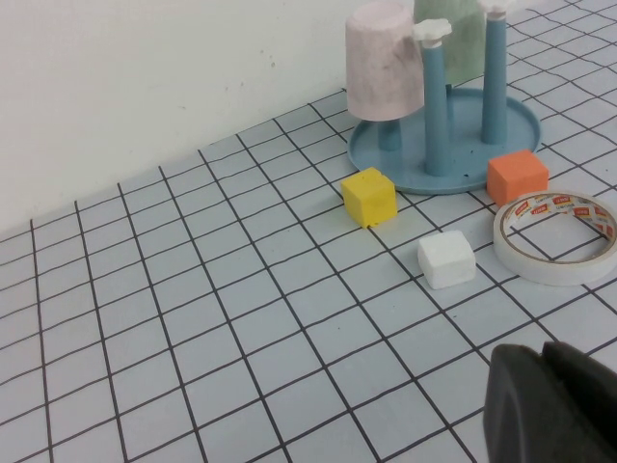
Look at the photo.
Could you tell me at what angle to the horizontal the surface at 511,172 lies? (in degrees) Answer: around 4 deg
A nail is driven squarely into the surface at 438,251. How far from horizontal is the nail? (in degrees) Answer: around 87 deg
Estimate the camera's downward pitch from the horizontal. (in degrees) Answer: around 38 deg
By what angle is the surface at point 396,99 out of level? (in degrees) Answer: around 88 deg
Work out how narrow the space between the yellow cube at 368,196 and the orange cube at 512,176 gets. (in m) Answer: around 0.078 m
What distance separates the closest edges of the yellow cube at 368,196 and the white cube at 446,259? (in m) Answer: around 0.066 m
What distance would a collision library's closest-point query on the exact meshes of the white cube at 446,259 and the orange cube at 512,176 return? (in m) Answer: around 0.066 m
